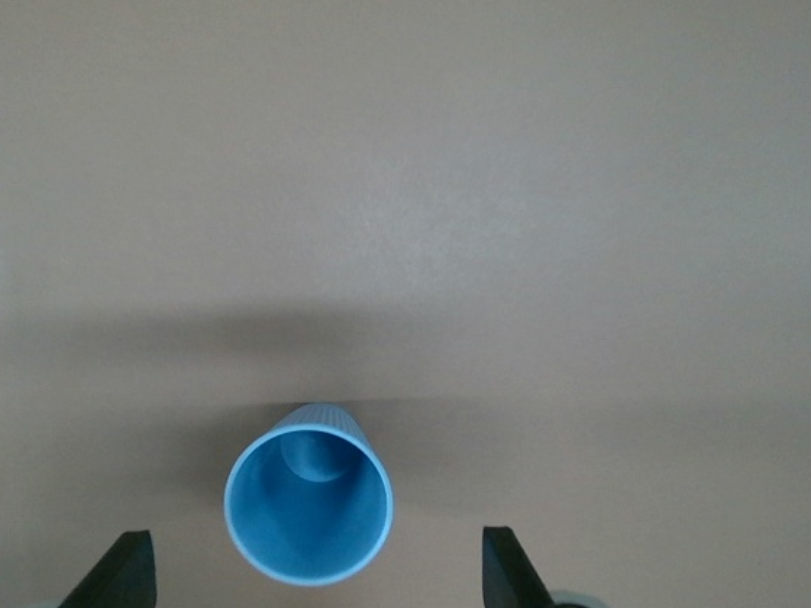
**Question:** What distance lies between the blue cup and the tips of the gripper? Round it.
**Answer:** About 20 centimetres straight-line.

